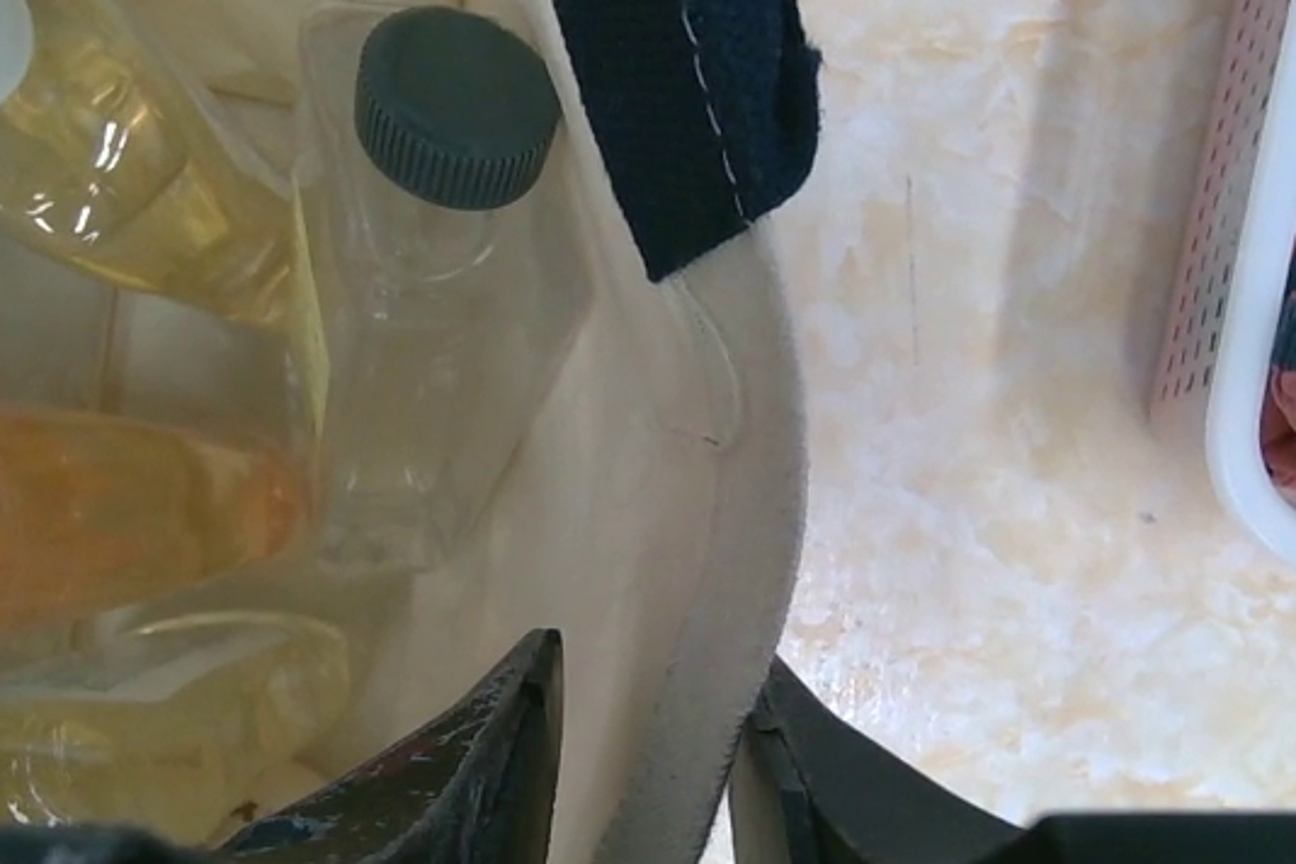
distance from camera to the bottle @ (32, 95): 17 cm
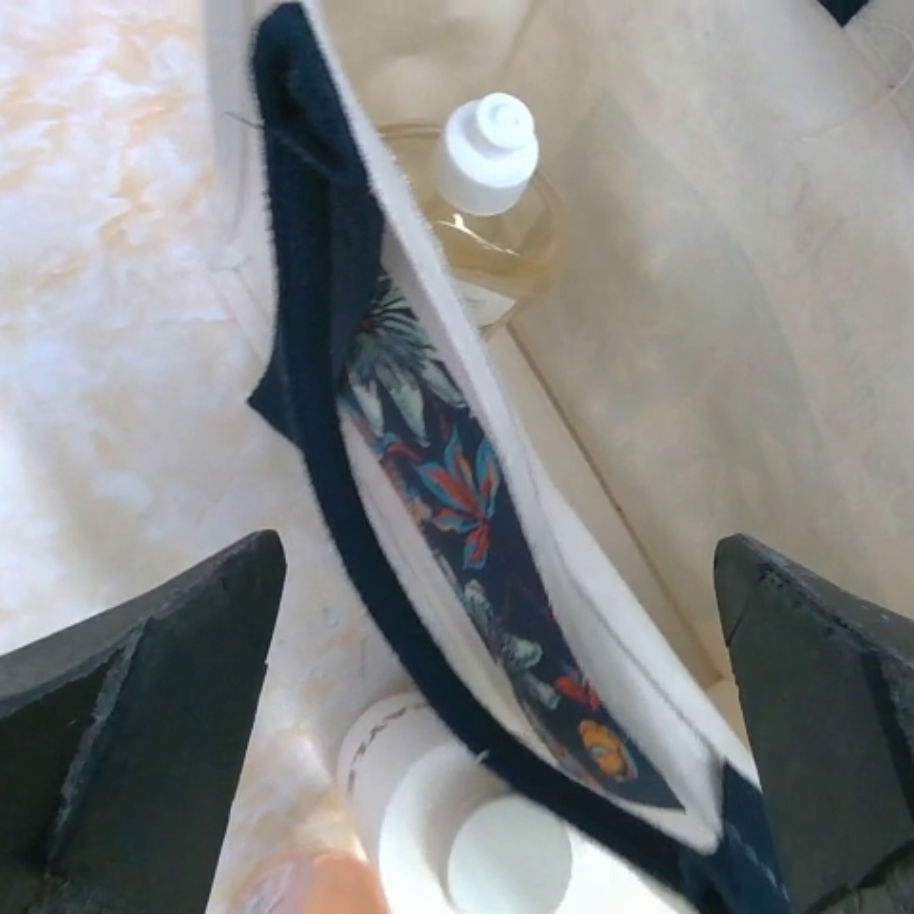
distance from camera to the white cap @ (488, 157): 22 cm
